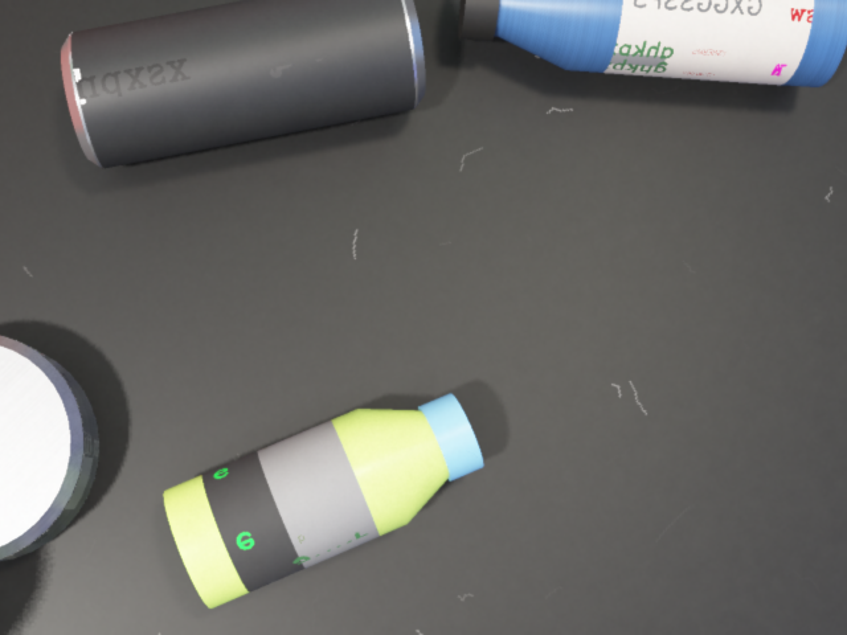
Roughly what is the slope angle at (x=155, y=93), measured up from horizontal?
about 26 degrees
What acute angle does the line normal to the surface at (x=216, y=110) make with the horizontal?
about 40 degrees
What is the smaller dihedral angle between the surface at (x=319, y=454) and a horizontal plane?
about 32 degrees
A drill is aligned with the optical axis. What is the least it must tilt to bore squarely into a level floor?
about 11 degrees
